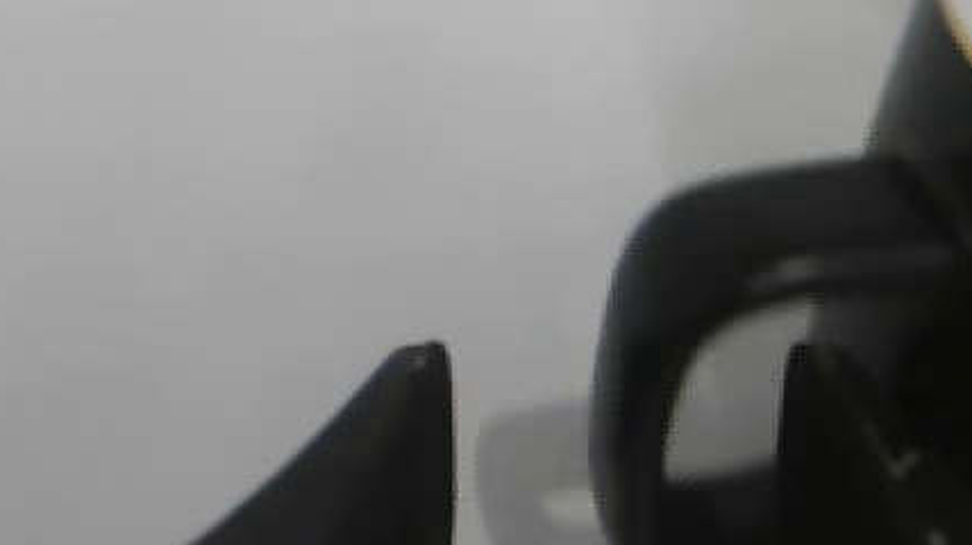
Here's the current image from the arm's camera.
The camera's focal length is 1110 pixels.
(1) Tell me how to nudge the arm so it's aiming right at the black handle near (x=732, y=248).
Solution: right: 0.4 inches, up: 1.0 inches
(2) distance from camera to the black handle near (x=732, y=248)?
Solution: 4.0 inches
